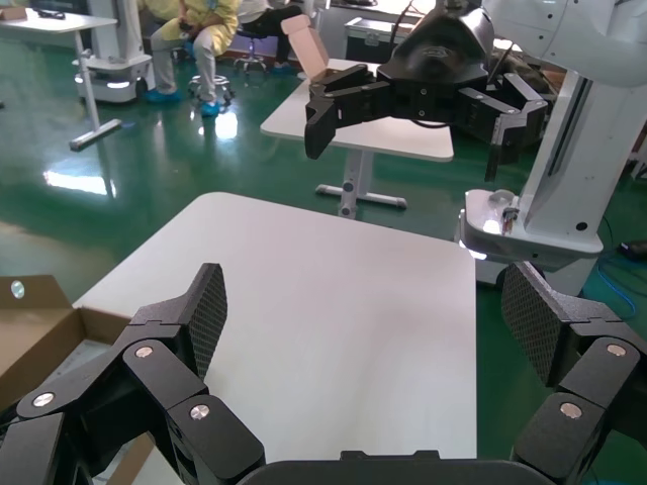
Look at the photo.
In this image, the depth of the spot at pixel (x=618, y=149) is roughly 1.6 metres.
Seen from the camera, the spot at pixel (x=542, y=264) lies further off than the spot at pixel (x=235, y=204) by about 0.9 metres.
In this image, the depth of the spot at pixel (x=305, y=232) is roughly 0.9 metres.
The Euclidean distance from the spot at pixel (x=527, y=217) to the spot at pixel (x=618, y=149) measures 0.4 metres.
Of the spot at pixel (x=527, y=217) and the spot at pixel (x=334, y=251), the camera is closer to the spot at pixel (x=334, y=251).
